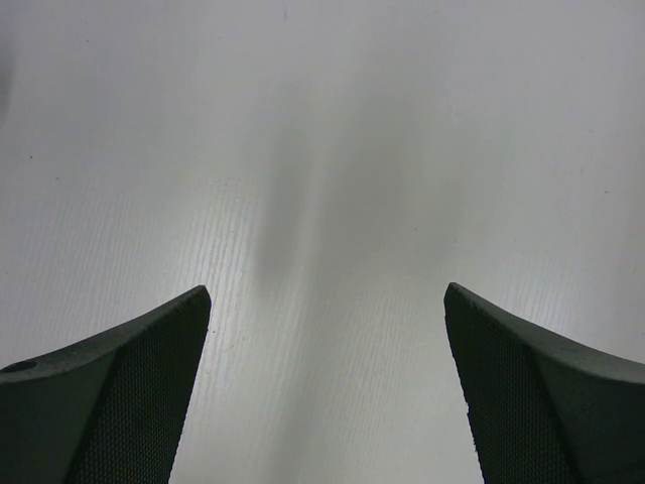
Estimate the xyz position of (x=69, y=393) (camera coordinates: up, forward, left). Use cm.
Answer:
(-2.7, 6.9, 4.6)

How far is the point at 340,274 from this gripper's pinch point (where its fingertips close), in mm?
158

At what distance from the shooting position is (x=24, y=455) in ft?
0.206

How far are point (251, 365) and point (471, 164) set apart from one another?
233mm

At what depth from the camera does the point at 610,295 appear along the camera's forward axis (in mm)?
334

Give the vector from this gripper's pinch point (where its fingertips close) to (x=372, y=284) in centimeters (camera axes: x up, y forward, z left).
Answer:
(-1.4, 16.0, -3.6)

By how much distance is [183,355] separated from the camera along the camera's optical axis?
0.399 feet

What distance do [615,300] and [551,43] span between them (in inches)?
8.74

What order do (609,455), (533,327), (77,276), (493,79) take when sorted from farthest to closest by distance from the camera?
(493,79) → (77,276) → (533,327) → (609,455)

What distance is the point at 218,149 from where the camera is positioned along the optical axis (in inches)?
11.51

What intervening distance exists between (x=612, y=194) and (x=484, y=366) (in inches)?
12.02

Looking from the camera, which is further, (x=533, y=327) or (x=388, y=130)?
(x=388, y=130)

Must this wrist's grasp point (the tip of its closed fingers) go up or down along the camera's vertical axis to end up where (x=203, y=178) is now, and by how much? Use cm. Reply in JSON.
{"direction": "up", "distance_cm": 6.6}

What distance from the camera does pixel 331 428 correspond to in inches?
12.23

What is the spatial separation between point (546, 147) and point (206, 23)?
284mm

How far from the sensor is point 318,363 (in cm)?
30.7

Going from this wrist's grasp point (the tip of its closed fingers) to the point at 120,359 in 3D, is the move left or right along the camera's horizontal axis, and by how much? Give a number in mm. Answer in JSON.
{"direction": "left", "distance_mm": 44}

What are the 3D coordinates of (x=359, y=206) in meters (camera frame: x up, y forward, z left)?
(0.029, 0.306, -0.024)

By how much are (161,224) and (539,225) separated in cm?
29.9

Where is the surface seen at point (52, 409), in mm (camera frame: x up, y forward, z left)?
(-28, 65, 46)

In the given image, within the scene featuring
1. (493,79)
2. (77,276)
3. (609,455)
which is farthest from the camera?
(493,79)

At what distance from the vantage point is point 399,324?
31.4 cm

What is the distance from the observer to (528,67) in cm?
31.7

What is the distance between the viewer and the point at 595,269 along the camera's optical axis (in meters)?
0.331

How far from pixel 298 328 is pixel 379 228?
0.326 feet

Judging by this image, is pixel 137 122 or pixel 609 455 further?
pixel 137 122

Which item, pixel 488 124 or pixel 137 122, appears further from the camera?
pixel 488 124
